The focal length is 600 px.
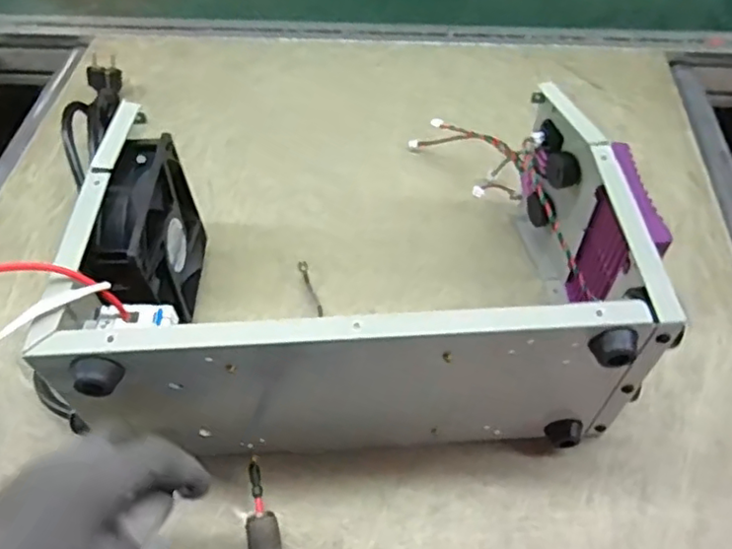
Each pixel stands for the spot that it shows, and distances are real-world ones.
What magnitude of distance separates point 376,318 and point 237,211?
304 mm

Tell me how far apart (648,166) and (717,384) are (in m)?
0.252

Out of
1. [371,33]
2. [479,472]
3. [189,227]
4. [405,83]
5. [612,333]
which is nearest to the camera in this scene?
[612,333]

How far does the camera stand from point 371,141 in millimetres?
644

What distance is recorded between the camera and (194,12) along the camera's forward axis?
833 millimetres

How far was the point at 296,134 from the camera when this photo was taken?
65.7 cm

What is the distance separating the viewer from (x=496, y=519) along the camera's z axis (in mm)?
397

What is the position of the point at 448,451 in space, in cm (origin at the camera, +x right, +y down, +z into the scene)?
(5.8, 12.6, 42.3)

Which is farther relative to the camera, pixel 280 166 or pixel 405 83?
pixel 405 83

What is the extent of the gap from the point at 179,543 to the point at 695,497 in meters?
0.348

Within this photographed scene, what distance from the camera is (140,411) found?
1.383 feet

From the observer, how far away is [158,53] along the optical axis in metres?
0.764

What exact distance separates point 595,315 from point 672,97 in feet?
1.543

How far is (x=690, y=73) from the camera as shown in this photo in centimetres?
72.6

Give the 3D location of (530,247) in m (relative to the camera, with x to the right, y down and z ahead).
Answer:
(0.146, -0.023, 0.532)

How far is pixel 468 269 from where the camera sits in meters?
0.526

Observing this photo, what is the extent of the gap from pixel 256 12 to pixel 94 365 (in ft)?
2.142

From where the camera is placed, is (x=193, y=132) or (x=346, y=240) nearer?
(x=346, y=240)

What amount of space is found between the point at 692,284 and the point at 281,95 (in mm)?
471

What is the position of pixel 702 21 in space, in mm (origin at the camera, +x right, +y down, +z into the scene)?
(425, -320, 762)

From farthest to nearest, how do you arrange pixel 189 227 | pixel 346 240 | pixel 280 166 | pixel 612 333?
pixel 280 166 → pixel 346 240 → pixel 189 227 → pixel 612 333

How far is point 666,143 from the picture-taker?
0.624 metres
